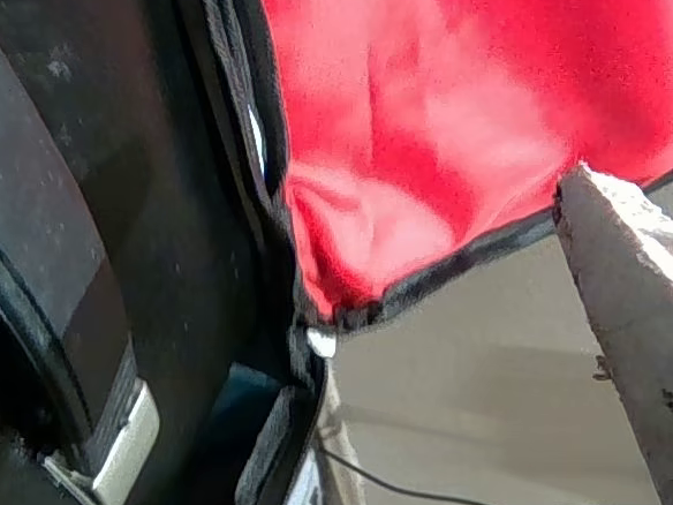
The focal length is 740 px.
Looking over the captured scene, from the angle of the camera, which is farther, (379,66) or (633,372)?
(379,66)

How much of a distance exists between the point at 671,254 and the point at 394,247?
13.9cm

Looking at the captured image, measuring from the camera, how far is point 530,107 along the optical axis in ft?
0.80

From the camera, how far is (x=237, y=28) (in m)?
0.17

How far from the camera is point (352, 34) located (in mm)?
201

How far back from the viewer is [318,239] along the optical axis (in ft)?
0.74

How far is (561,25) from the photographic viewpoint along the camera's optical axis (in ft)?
0.75

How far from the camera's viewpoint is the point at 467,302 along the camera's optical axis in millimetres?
488

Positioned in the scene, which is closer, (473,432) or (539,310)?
(539,310)

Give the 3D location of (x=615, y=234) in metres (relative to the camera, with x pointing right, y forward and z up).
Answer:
(0.037, 0.110, 0.003)

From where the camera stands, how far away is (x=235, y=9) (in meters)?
0.16

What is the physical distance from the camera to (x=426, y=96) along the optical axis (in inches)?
8.76

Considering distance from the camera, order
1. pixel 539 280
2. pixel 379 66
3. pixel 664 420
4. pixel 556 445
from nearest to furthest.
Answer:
pixel 664 420
pixel 379 66
pixel 539 280
pixel 556 445

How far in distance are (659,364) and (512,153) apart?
158 mm

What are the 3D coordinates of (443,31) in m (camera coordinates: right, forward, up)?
(0.028, 0.213, 0.062)

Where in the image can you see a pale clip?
[121, 445]

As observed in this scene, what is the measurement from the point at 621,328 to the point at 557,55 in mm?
148

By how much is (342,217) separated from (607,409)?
0.35m
